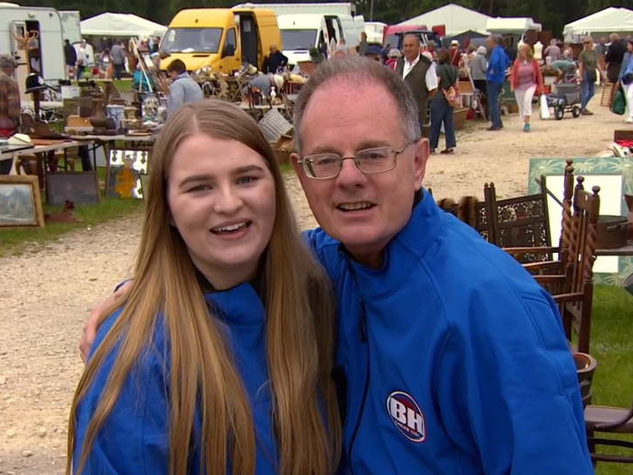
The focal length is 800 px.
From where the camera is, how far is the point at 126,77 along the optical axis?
105ft

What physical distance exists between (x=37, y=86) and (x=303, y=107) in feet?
40.8

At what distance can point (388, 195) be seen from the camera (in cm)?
157

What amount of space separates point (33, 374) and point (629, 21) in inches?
1317

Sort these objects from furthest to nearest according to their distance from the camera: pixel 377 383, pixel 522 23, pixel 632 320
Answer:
pixel 522 23 > pixel 632 320 > pixel 377 383

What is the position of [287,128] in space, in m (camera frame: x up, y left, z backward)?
(1.63, 0.43, -11.87)

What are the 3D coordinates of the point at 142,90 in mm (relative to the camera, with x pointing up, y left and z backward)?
(3308, 3923, -17894)

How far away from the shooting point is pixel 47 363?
5.28m

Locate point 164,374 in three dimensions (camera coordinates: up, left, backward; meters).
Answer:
(-0.26, 0.29, -1.50)

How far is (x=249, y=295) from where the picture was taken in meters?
1.71

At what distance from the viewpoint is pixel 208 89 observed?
16.8 meters

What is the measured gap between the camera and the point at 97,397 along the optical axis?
1.46m

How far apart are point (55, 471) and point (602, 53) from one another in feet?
97.4

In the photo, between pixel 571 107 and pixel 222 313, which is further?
pixel 571 107

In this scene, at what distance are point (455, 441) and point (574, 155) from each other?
1166cm

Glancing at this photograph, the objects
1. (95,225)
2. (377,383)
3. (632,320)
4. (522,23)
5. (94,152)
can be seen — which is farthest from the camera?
(522,23)

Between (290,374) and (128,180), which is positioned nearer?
(290,374)

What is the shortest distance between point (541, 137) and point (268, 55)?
8.64 m

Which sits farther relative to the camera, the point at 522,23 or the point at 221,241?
the point at 522,23

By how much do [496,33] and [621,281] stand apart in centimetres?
3504

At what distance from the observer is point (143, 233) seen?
173 cm

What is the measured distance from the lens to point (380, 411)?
1.57m

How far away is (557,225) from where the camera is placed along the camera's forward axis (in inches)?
240
